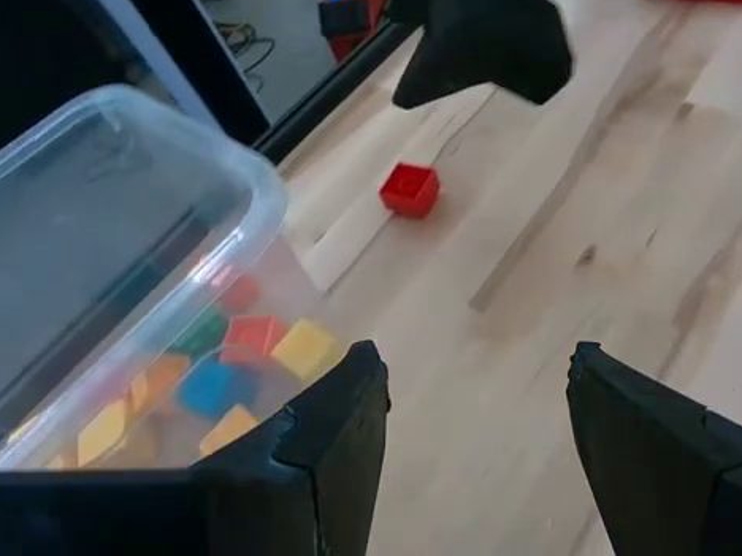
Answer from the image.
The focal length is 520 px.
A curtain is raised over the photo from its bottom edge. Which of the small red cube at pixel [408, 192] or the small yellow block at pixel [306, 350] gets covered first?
the small yellow block

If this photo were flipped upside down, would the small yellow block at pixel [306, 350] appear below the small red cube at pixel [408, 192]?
no

